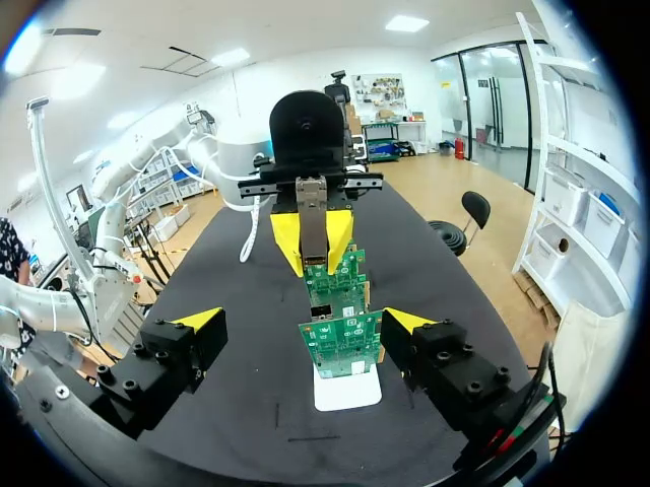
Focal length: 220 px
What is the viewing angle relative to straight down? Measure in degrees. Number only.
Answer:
56
